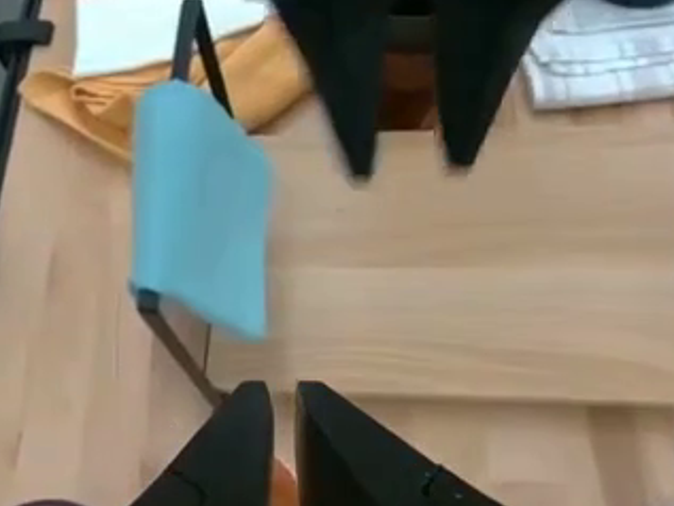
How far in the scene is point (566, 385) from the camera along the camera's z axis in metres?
0.442

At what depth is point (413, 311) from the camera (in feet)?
1.524

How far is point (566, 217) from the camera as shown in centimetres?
49.3

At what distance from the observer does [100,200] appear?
552 mm

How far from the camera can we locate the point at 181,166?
0.347 m

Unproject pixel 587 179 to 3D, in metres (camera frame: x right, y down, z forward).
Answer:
(0.168, -0.049, 0.507)

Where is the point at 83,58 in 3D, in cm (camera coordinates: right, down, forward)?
(-22.8, -17.6, 60.0)

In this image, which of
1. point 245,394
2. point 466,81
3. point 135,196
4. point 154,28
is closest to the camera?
point 245,394

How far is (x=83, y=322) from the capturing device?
1.655 ft

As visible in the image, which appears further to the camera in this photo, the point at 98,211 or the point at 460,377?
the point at 98,211

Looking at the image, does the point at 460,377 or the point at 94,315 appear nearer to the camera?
the point at 460,377

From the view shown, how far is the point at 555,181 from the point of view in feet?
1.660

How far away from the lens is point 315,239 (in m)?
0.488

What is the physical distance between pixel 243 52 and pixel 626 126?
305mm

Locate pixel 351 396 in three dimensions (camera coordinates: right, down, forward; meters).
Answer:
(0.008, 0.092, 0.443)

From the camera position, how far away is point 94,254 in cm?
53.1

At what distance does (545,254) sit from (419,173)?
0.101m

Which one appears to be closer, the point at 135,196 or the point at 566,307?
the point at 135,196

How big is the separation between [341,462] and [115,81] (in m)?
0.567

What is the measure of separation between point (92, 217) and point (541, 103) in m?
0.366

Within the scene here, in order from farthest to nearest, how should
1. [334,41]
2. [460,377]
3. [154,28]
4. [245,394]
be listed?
[154,28], [460,377], [334,41], [245,394]

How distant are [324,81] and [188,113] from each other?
0.131m

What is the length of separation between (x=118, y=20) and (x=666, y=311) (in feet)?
1.654
